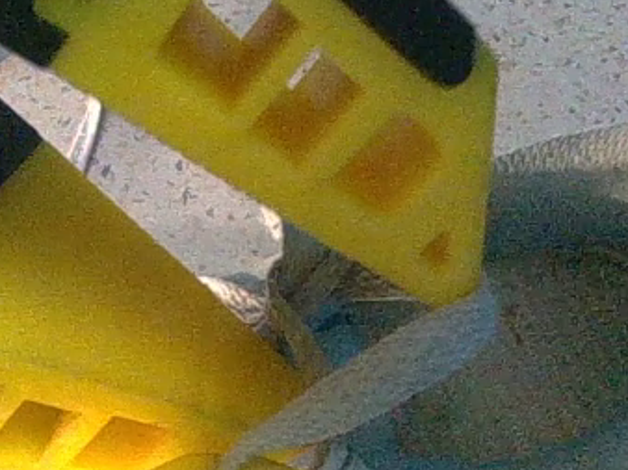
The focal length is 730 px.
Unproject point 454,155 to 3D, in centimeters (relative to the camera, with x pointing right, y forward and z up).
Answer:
(1.4, 7.7, 0.8)

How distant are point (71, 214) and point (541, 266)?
0.460ft

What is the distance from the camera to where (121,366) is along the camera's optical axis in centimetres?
8.4

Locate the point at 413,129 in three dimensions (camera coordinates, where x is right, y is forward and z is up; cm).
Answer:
(1.0, 7.6, 1.1)

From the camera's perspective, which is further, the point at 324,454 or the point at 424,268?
the point at 324,454

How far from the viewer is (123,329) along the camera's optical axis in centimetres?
8.7

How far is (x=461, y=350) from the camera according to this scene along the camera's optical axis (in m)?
0.091

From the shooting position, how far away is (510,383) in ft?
0.642

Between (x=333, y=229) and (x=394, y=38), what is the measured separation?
21 millimetres

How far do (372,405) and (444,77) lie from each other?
40mm

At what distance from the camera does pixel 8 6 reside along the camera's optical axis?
0.175 ft

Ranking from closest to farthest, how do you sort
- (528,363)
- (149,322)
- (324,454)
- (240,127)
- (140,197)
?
(240,127) < (149,322) < (324,454) < (528,363) < (140,197)

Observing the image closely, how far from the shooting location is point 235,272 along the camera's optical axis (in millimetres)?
235

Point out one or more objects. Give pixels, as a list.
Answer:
- lace (361, 374)

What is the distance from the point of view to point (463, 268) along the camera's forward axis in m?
0.087

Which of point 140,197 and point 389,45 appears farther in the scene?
point 140,197

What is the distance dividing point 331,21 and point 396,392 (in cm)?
4.6

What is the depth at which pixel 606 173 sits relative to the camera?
14.1cm
